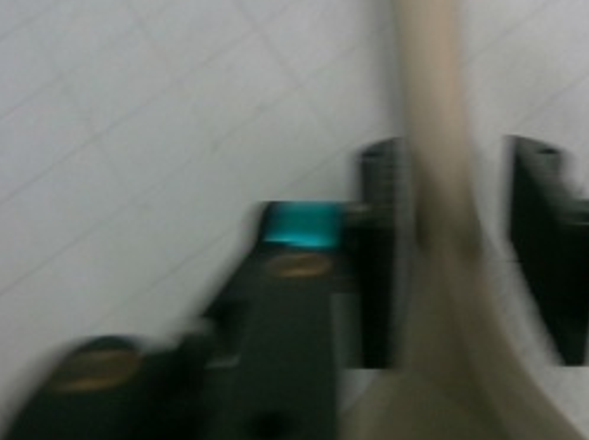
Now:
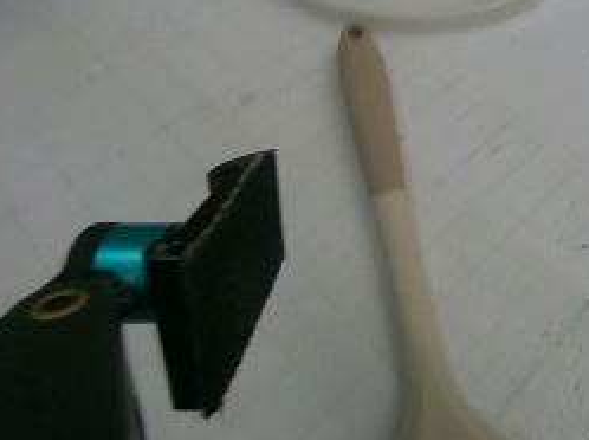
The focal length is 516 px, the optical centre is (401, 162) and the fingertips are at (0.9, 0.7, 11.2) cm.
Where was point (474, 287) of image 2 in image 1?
[553, 125]
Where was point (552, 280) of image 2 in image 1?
out of view
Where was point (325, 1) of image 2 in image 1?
out of view
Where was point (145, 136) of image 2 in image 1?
out of view
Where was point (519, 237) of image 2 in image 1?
out of view
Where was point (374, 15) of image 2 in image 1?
out of view
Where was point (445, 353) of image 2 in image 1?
[479, 226]
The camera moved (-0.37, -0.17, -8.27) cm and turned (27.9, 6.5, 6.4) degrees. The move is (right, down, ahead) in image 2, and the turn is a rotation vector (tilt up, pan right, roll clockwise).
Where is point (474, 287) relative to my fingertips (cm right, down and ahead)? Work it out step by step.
In image 1: (553, 125)
Lens distortion: small
With the camera's turn undone = (553, 125) rotated by (-27.9, -6.5, -6.4) degrees = (509, 371)
Disparity in y = 371 − 287 = 84 px
Pixels from centre = 371 − 162 = 209 px
Depth = (focal length × move down − pixels from centre × move ahead) / disparity = (516 × (-0.17) − 209 × (-8.27)) / 84 = (-87.72 − (-1728.43)) / 84 = 1640.71 / 84 = 19.5 cm
Right of the camera = (x − centre x) × depth / focal length = (474 − 401) × 19.5 / 516 = 2.8 cm
Down from the camera = (y − centre y) × depth / focal length = (287 − 162) × 19.5 / 516 = 4.7 cm
From the fingertips = (right, down, depth) − fingertips = (2.8, 4.7, 19.5) − (0.9, 0.7, 11.2) = (1.9, 4.0, 8.3) cm
Would closing now pinch that exact spot? no
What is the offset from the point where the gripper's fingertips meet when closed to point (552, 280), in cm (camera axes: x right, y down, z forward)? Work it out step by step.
In image 1: out of view, so can't triangulate
Depth ≈ 19.6 cm
Right of the camera = (x − centre x) × depth / focal length = (552 − 401) × 19.6 / 516 = 5.7 cm
Down from the camera = (y − centre y) × depth / focal length = (280 − 162) × 19.6 / 516 = 4.5 cm
From the fingertips = (right, down, depth) − fingertips = (5.7, 4.5, 19.6) − (0.9, 0.7, 11.2) = (4.8, 3.8, 8.4) cm
Would closing now pinch that exact spot? no
